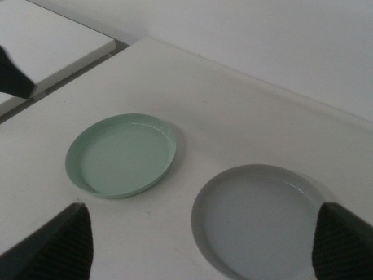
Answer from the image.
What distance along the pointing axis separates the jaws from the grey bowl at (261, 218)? 340 mm from the fingertips.
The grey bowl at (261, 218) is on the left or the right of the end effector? Right, as far as I can tell.
